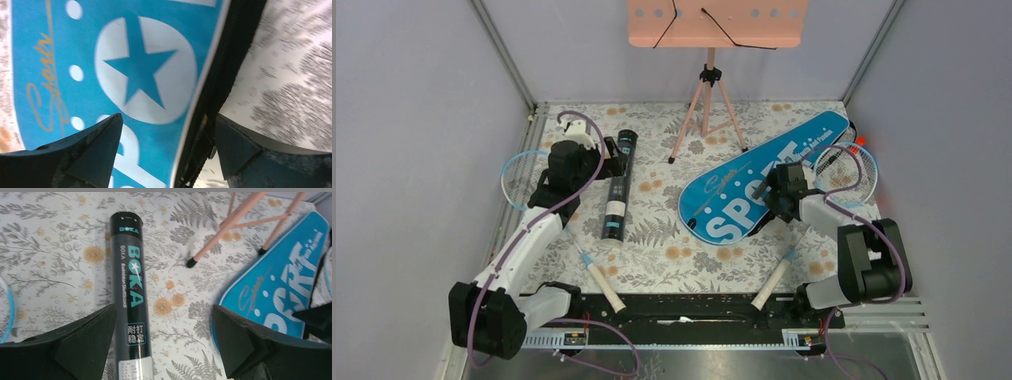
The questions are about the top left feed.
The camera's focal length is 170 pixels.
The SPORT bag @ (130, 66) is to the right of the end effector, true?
No
